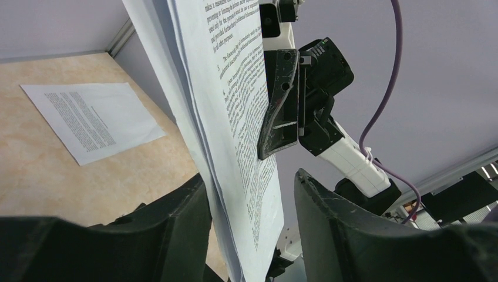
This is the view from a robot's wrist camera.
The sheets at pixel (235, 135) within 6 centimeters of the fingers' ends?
Yes.
